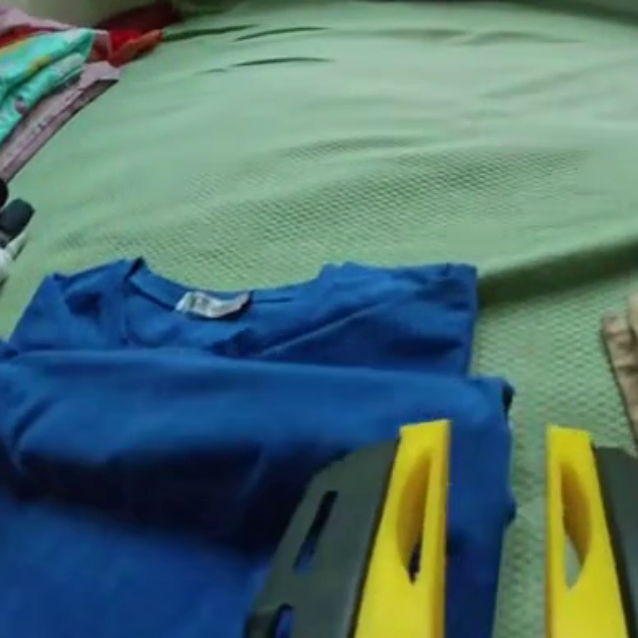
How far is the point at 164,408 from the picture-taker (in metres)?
0.31

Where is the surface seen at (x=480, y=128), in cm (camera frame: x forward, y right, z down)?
(50.2, 16.6, -22.7)

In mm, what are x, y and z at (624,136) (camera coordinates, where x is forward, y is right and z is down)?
(461, 335, -244)

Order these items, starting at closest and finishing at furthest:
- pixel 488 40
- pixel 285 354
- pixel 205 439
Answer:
pixel 205 439, pixel 285 354, pixel 488 40

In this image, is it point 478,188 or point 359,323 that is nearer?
point 359,323

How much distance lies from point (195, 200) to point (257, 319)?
21.6 centimetres

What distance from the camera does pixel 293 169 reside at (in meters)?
0.50

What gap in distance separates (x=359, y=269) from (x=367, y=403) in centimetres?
12.1

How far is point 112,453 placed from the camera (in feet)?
0.97

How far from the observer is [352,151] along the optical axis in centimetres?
50.1

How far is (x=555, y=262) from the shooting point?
1.018 ft

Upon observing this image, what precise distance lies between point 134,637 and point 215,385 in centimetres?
16.2

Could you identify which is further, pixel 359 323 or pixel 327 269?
pixel 327 269

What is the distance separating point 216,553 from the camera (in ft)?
0.82

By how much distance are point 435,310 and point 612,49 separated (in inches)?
33.19

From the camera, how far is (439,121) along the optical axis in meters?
0.53

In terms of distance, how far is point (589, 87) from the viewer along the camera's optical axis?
1.966ft

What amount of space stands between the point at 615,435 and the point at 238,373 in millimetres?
243

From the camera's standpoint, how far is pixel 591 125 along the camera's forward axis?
0.49 metres

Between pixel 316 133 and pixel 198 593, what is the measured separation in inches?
18.98

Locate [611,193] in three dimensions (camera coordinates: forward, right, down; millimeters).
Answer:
(384, 265, -138)

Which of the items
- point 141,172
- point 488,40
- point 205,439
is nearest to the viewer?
point 205,439

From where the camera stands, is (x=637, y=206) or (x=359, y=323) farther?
(x=637, y=206)
